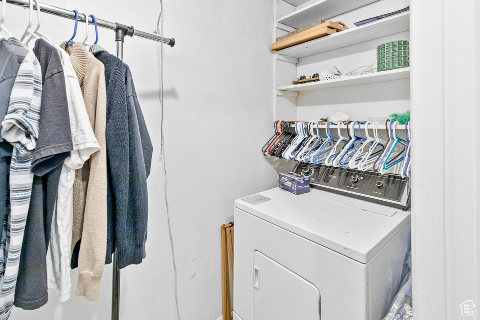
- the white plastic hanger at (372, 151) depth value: 134 cm.
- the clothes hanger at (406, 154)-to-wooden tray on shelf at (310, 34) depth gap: 22 cm.
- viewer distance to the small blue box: 141 cm.
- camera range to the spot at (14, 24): 94 cm.
